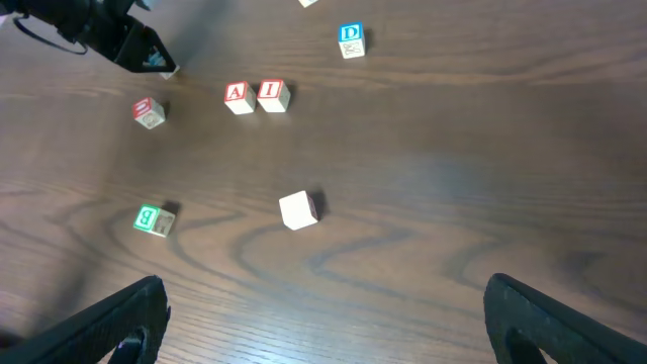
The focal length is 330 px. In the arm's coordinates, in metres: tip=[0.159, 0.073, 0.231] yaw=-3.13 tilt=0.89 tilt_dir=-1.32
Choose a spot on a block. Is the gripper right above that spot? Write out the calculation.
Block: pixel (297, 205)
Going straight down, the gripper lands at: (394, 320)
Error right in the picture ≈ -0.089 m
Error up in the picture ≈ 0.111 m
Picture right, in the arm's axes = (cos(yaw), sin(yaw)) = (cos(-3.13), sin(-3.13)) = (-1.000, -0.012)
Picture up, in the arm's axes = (-sin(yaw), cos(yaw)) = (0.012, -1.000)
Move = error right * picture right + error up * picture up = -0.089 * (-1.000, -0.012) + 0.111 * (0.012, -1.000) = (0.090, -0.110) m
New position = tip + move = (0.159, 0.073) + (0.090, -0.110) = (0.249, -0.037) m
Length of the move = sqrt(0.090^2 + (-0.110)^2) = 0.142 m
Lined up (within 0.02 m)? 0.142 >= 0.02, so no
